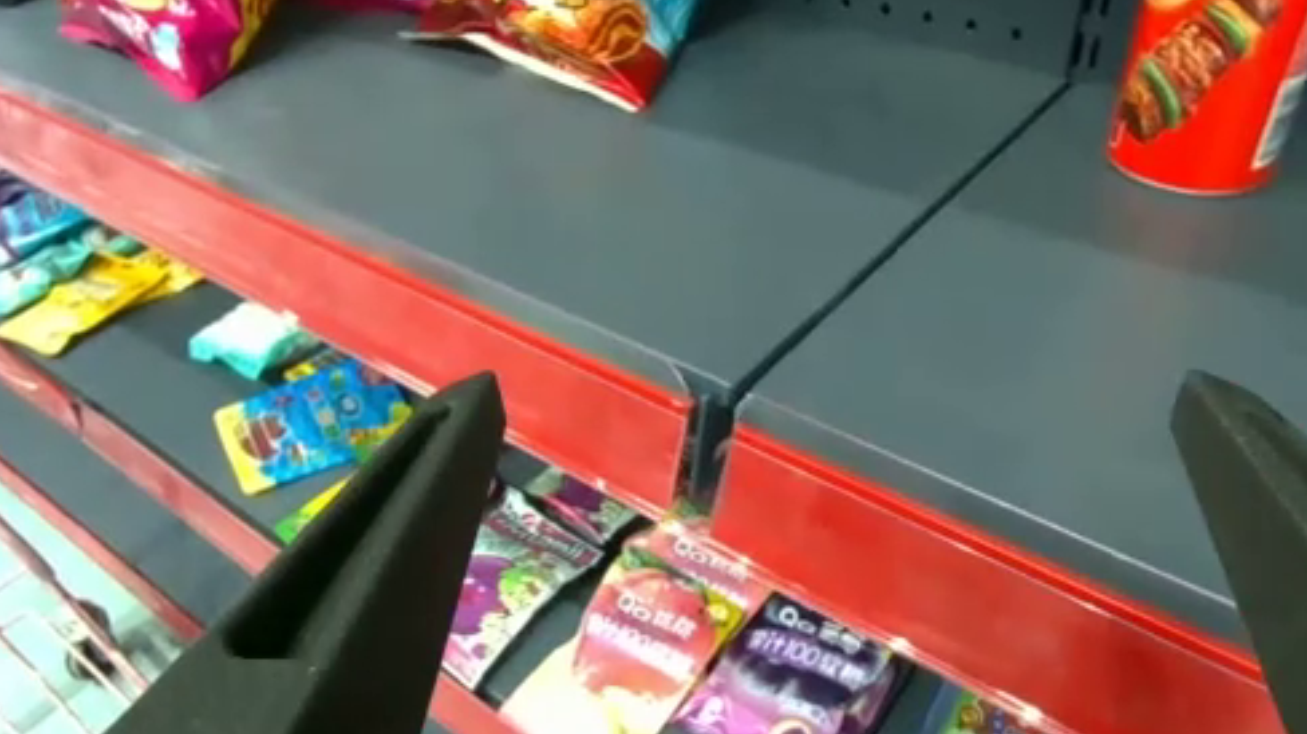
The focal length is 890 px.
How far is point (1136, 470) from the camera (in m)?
0.238
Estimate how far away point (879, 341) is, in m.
0.279
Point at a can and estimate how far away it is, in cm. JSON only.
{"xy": [1236, 14], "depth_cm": 30.6}
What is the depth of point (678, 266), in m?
0.313
